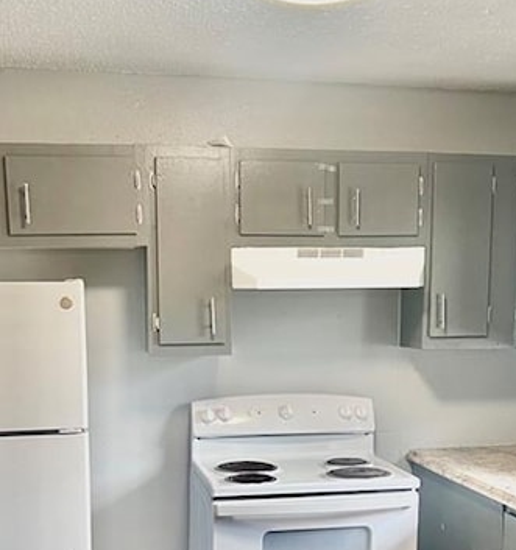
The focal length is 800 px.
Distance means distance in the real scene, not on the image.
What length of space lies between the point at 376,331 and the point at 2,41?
1.86 m

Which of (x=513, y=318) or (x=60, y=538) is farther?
(x=513, y=318)

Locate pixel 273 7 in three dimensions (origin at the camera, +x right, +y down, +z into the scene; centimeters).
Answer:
(5, -81, 246)

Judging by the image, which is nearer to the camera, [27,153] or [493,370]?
[27,153]

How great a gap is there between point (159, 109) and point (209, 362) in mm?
1062

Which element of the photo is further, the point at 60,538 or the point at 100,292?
the point at 100,292

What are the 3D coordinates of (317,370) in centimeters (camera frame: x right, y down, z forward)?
(26, 41, 347)

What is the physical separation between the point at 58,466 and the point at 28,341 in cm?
43

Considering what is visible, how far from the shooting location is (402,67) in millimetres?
3161

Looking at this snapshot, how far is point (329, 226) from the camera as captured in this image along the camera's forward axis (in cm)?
316

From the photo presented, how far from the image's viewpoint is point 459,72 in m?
3.23

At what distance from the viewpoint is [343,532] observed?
2.90 meters

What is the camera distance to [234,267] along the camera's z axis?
3.07 m

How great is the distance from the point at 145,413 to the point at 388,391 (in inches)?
41.7

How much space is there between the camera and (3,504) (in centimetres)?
267

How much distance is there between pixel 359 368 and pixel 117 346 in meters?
1.04

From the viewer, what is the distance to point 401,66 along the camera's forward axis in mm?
3137

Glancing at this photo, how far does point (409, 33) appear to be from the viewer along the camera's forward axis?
270cm

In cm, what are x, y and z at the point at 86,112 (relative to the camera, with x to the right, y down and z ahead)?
(-68, -65, 329)

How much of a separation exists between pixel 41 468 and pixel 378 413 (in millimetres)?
1488

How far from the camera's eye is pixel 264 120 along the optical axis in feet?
11.2
